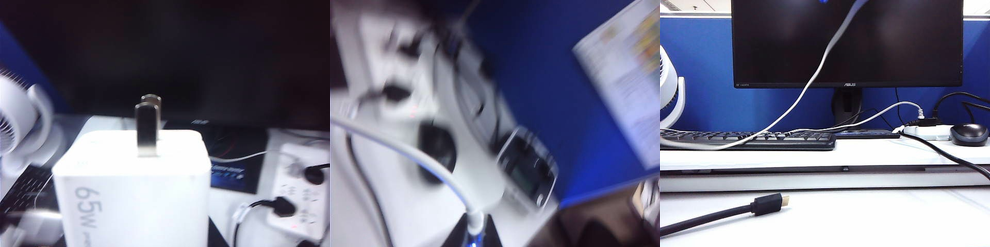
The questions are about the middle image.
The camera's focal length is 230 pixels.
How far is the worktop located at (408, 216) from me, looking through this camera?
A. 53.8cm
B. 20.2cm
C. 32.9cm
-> C
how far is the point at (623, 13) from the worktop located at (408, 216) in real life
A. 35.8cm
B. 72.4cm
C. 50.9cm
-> C
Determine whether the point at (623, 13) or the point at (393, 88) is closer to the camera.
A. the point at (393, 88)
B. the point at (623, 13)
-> A
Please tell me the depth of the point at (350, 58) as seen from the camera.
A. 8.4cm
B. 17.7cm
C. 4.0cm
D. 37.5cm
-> D
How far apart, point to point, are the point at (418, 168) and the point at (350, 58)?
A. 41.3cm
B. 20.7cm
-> B
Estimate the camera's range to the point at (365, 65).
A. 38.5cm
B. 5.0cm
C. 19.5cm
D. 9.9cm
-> A
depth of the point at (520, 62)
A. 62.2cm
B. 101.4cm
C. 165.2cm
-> A
